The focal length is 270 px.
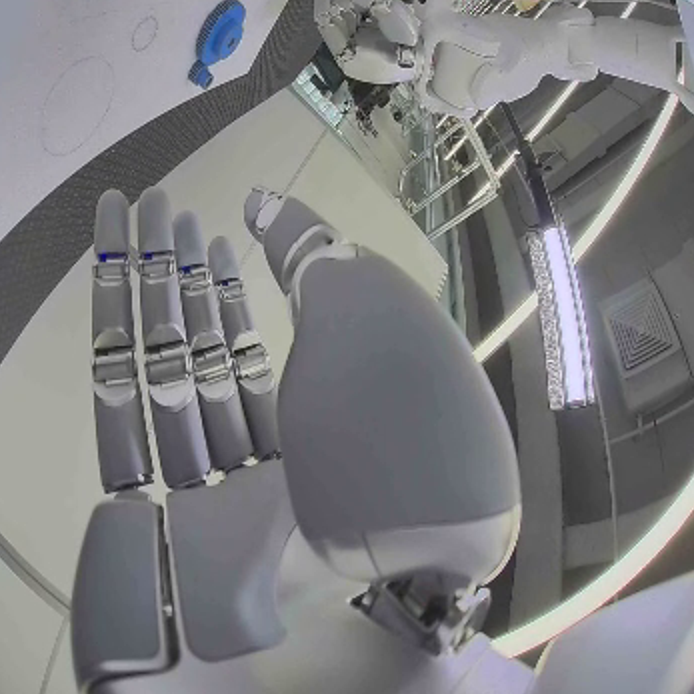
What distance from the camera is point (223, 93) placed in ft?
0.984

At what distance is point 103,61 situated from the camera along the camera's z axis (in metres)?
0.081

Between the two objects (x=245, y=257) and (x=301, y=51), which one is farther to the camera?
(x=245, y=257)

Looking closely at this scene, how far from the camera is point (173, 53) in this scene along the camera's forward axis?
14.0 centimetres

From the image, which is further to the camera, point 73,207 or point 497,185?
point 497,185

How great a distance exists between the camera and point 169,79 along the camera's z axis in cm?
16.3

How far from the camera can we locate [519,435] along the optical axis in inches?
85.85

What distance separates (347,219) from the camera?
1.484 m

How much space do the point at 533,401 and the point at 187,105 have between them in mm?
2731

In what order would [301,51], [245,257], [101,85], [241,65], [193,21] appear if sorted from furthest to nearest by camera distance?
[245,257] → [301,51] → [241,65] → [193,21] → [101,85]

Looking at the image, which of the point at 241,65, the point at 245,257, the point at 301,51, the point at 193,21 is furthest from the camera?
the point at 245,257

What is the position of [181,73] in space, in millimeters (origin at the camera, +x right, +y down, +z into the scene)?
(-156, -212, 172)

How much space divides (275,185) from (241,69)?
103.0 centimetres

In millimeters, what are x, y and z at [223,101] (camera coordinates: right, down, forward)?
(-190, -311, 323)

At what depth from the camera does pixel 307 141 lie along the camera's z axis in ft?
4.281

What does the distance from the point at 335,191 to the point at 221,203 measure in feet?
2.116

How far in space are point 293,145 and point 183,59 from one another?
1.293 metres

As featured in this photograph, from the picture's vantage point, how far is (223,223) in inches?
43.52

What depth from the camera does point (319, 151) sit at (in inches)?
52.80

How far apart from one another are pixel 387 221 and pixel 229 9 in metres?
1.568

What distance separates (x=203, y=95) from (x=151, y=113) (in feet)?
0.352

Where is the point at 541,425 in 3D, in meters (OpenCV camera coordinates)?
(1.657, 0.570, 2.012)

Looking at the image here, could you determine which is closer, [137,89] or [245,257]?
[137,89]
